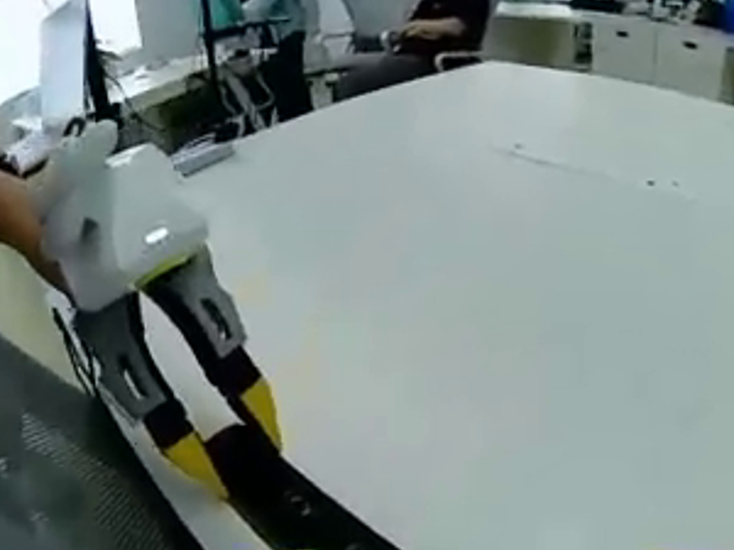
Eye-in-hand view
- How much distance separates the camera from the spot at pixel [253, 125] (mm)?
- Maybe 2337 mm.
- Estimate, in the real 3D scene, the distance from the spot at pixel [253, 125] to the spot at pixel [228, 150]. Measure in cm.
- Somewhere around 159.9 cm.
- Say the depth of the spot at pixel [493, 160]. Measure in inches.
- That's 26.2 in.
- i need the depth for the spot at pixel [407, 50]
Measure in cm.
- I'd say 239.7 cm.
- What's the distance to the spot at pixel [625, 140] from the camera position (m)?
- Close to 0.685 m.
